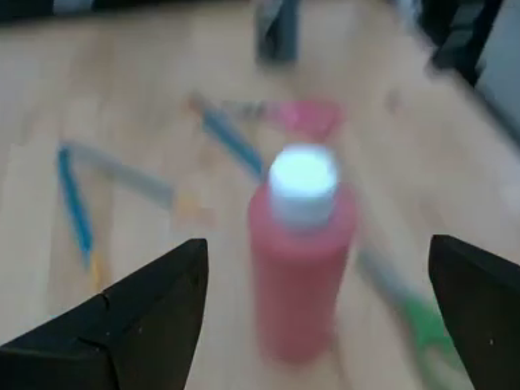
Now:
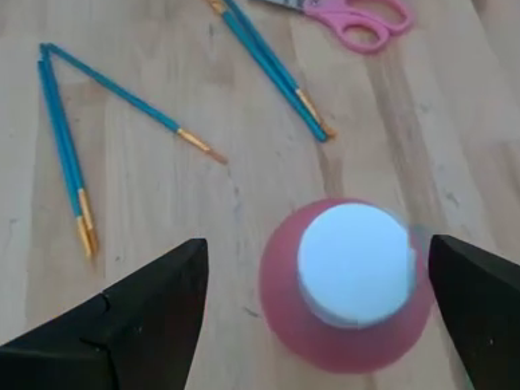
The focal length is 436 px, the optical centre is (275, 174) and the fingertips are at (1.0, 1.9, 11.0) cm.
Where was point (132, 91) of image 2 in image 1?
[134, 177]
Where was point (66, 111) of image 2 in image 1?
[80, 192]
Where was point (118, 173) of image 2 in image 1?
[123, 237]
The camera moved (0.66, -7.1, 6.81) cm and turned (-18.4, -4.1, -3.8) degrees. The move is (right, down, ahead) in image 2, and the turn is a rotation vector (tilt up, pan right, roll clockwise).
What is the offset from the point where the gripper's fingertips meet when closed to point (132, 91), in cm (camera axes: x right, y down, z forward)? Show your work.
In image 1: (134, 177)
Lens distortion: small
With the camera's turn undone = (134, 177) rotated by (18.4, 4.1, 3.8) degrees = (166, 25)
Parallax in y = 25 - 91 = -66 px
Pixels from centre = 25 - 174 = -149 px
Depth = (focal length * move down - pixels from centre * move ahead) / parallax = (436 * (-7.1) - (-149) * 6.81) / (-66) = (-3095.6 - (-1014.69)) / (-66) = -2080.91 / (-66) = 31.5 cm
Right of the camera = (x - centre x) * depth / focal length = (132 - 275) * 31.5 / 436 = -10.3 cm
Down from the camera = (y - centre y) * depth / focal length = (91 - 174) * 31.5 / 436 = -6.0 cm
Offset = (right, down, depth) - fingertips = (-10.3, -6.0, 31.5) - (1.0, 1.9, 11.0) = (-11.3, -7.9, 20.5) cm
If I closed now, would that point be between the fingertips? no
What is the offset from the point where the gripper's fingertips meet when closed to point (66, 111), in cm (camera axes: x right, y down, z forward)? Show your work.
In image 1: (80, 192)
Lens distortion: small
With the camera's turn undone = (80, 192) rotated by (18.4, 4.1, 3.8) degrees = (113, 38)
Parallax in y = 38 - 111 = -73 px
Pixels from centre = 38 - 174 = -136 px
Depth = (focal length * move down - pixels from centre * move ahead) / parallax = (436 * (-7.1) - (-136) * 6.81) / (-73) = (-3095.6 - (-926.16)) / (-73) = -2169.44 / (-73) = 29.7 cm
Right of the camera: about -14.4 cm
Down from the camera: about -4.3 cm
Offset = (right, down, depth) - fingertips = (-14.4, -4.3, 29.7) - (1.0, 1.9, 11.0) = (-15.4, -6.2, 18.7) cm
If I closed now, would that point be between the fingertips? no
